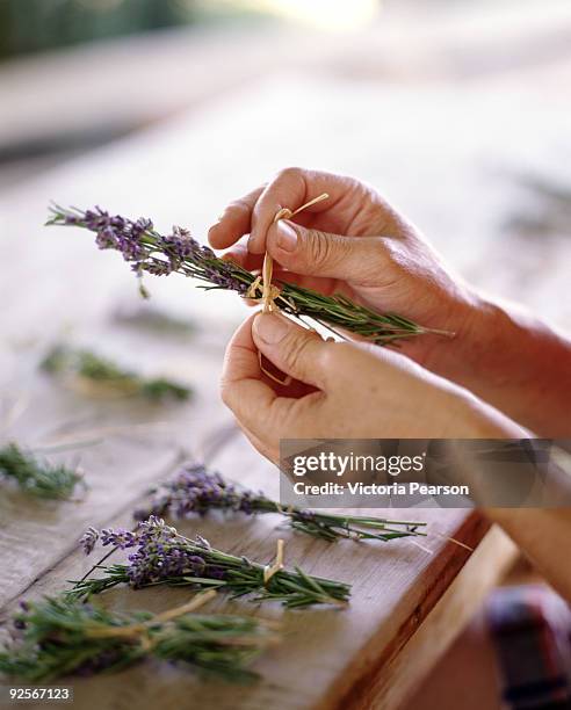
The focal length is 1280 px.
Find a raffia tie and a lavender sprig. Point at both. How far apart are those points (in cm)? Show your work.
Raffia tie: pixel (267, 281), depth ≈ 65.3 cm
Lavender sprig: pixel (224, 272), depth ≈ 65.1 cm
Offset in the image plane ≈ 2.2 cm
Depth offset = 65.3 − 65.1 = 0.2 cm
Straight-line distance = √(offset in the image plane² + depth offset²) = √(2.2² + 0.2²) = 2.2 cm
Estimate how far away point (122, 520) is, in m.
0.68
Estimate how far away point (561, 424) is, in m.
0.76
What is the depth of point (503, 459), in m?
0.63
